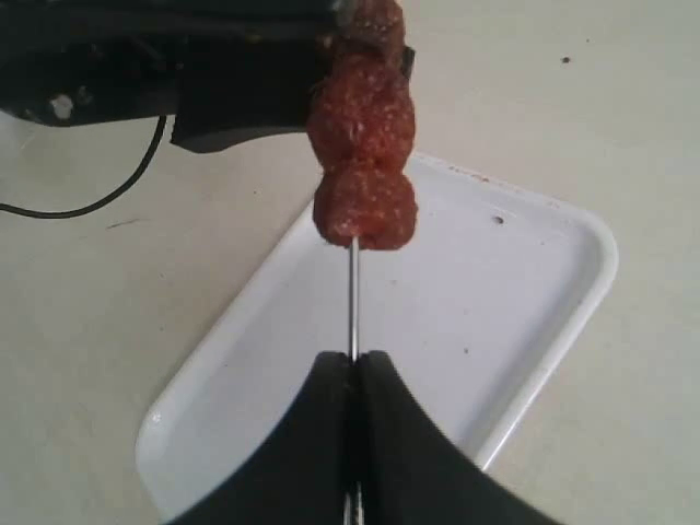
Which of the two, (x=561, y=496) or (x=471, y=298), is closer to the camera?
(x=561, y=496)

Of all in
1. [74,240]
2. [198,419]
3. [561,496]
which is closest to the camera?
[561,496]

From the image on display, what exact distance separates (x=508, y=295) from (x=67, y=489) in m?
0.318

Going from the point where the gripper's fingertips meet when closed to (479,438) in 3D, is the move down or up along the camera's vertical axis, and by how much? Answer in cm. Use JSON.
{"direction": "down", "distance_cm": 5.4}

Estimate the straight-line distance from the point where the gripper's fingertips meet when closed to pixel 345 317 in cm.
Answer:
19.5

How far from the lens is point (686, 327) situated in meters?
0.225

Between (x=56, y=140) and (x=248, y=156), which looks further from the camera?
(x=56, y=140)

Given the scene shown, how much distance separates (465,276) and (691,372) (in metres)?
0.108

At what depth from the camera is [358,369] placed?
106 millimetres

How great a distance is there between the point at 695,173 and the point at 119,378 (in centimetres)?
38.0

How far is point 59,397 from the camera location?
16.56 inches

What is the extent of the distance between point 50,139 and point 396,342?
1.984 ft

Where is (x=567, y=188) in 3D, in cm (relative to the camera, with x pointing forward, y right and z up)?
(28.4, 11.5, 2.8)

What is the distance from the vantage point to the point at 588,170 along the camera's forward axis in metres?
0.283

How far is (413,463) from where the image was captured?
0.075 m

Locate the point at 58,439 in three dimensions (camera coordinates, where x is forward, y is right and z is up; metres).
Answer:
(0.396, -0.211, -0.144)

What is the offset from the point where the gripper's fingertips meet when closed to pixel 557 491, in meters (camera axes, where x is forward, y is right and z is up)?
(0.100, 0.083, -0.068)

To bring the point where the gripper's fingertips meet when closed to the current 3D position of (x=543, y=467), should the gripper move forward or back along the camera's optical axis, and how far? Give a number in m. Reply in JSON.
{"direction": "forward", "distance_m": 0.107}

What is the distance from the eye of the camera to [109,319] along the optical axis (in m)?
0.437

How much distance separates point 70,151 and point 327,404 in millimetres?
654

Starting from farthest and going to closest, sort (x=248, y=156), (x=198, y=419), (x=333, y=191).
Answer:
(x=248, y=156), (x=198, y=419), (x=333, y=191)

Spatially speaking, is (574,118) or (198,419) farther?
(198,419)

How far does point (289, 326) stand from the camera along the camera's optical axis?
13.13 inches

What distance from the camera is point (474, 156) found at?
1.071 feet

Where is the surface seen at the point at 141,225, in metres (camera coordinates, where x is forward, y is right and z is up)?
(0.482, -0.184, 0.014)

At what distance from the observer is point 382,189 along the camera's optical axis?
112mm

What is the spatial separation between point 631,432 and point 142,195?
1.436 feet
